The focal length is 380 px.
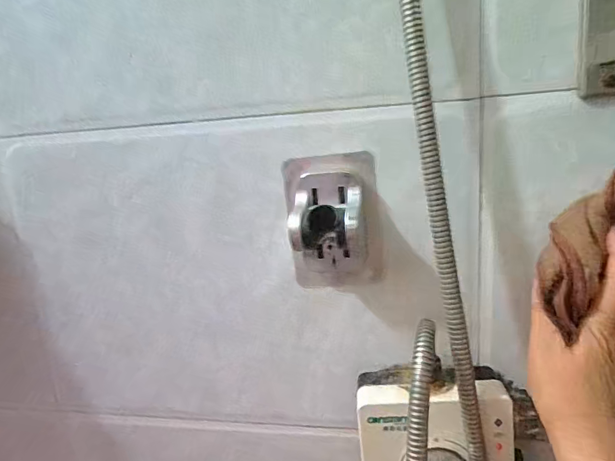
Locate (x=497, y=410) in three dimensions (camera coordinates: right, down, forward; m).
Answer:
(0.149, 0.141, 0.294)

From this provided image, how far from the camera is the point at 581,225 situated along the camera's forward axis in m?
0.26

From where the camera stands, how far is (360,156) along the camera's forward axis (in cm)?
31.2

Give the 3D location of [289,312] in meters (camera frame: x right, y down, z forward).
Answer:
(-0.017, 0.077, 0.363)

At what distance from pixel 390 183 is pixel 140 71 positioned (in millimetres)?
240

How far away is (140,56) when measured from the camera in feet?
1.12

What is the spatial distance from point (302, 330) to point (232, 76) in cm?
23.6

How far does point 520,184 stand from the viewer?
290mm

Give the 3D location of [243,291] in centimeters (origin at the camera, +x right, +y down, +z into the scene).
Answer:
(-6.1, 5.9, 37.5)

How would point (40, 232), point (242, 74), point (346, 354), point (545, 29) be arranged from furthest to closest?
point (40, 232) → point (346, 354) → point (242, 74) → point (545, 29)

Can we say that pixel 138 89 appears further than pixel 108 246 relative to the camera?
No

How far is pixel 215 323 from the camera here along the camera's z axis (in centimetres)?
38.9

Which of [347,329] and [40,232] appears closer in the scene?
[347,329]

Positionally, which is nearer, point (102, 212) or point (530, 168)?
point (530, 168)

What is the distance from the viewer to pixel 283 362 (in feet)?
1.25

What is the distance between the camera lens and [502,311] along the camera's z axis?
1.037 ft

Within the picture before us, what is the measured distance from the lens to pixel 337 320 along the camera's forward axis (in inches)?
13.79

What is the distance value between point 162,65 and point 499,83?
0.28 meters

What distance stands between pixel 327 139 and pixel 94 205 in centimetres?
23.3

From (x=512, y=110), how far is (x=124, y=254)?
1.213 ft

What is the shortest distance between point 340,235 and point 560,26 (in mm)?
217

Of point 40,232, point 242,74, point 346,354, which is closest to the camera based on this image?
point 242,74

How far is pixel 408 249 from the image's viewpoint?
12.89 inches
